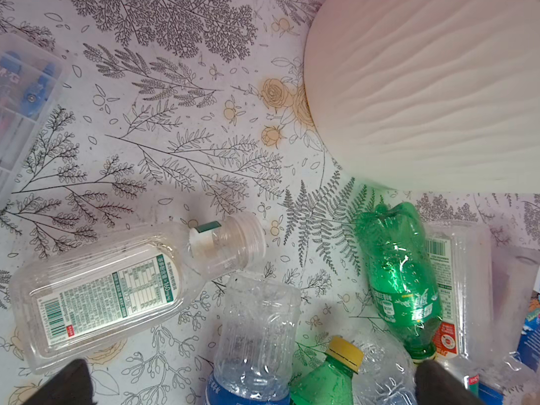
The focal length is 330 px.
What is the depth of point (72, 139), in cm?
24.8
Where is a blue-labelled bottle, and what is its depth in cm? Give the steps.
Pixel: (248, 392)
Endpoints: (213, 371), (289, 380)
Apparent span = √((289 - 213)² + (380 - 371)²) = 77 px
Real span ≈ 5.7 cm
Depth = focal length × real span / apparent span = 330 × 5.7 / 77 = 24.4 cm
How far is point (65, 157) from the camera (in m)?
0.246
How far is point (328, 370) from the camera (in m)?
0.296
